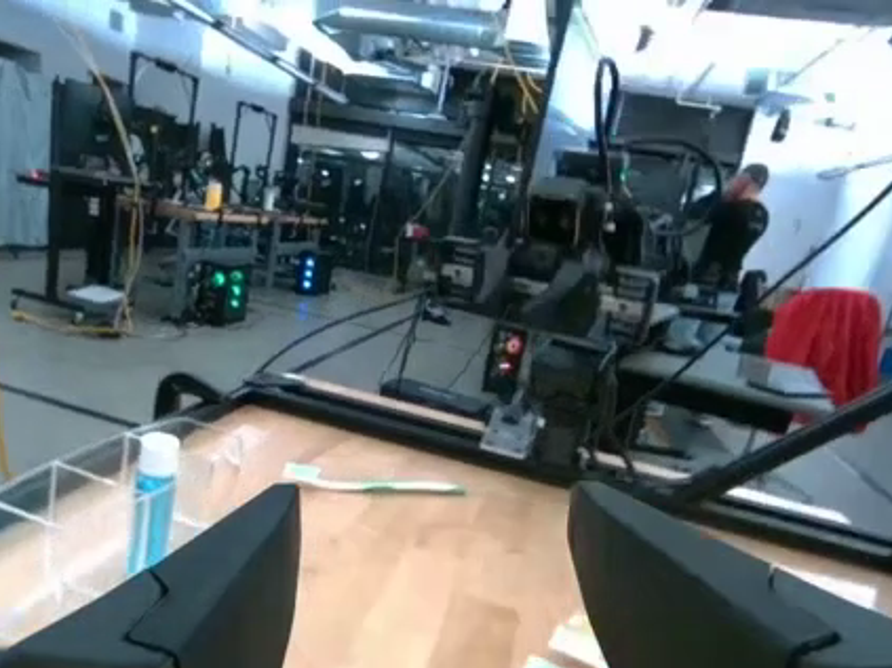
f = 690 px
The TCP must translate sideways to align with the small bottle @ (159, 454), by 131 mm left.
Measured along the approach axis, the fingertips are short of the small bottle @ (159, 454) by 257 mm.
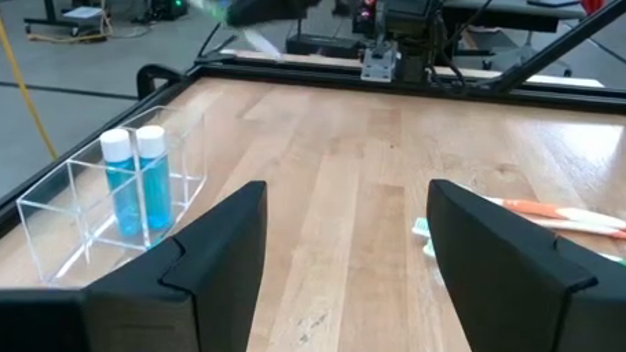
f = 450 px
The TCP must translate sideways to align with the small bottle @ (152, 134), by 136 mm left.
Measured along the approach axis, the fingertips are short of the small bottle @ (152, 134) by 243 mm.
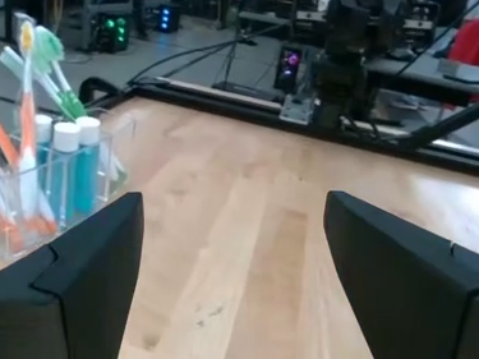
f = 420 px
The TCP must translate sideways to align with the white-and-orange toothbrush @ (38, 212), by 143 mm left.
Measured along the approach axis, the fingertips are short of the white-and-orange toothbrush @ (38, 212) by 211 mm.
